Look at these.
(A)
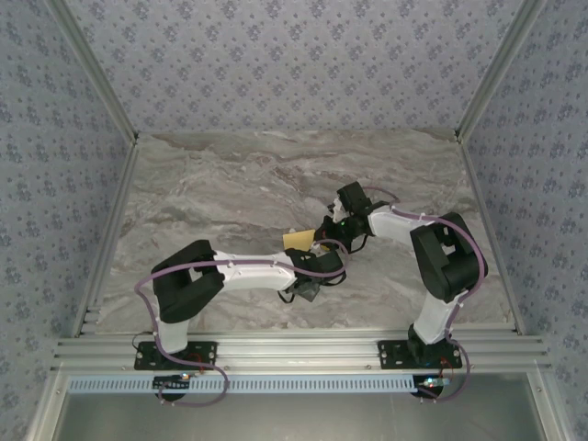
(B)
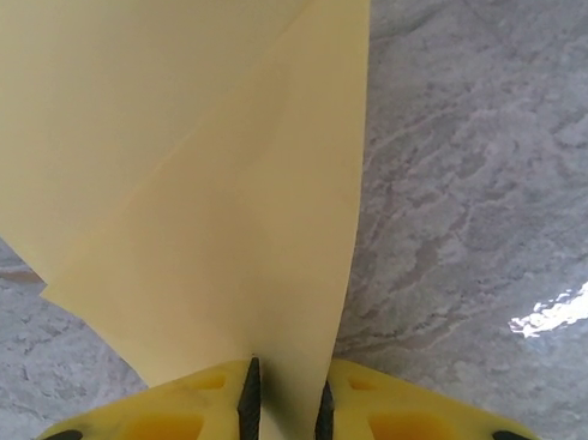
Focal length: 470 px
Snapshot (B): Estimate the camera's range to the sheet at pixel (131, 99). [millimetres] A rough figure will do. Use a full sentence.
The camera sees the sheet at pixel (131, 99) at a depth of 94 mm.
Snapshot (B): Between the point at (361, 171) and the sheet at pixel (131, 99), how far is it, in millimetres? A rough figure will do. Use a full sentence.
Taking depth into account, the sheet at pixel (131, 99) and the point at (361, 171) are 48 mm apart.
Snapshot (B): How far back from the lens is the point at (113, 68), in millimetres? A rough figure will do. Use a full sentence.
Relative to the camera, the point at (113, 68) sits at a depth of 93 mm.
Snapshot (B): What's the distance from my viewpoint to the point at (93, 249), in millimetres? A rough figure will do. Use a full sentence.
The z-distance from the camera to the point at (93, 249) is 103 mm.
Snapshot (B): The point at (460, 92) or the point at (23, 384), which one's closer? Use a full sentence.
The point at (23, 384) and the point at (460, 92) differ in depth, and the closer of them is the point at (460, 92).
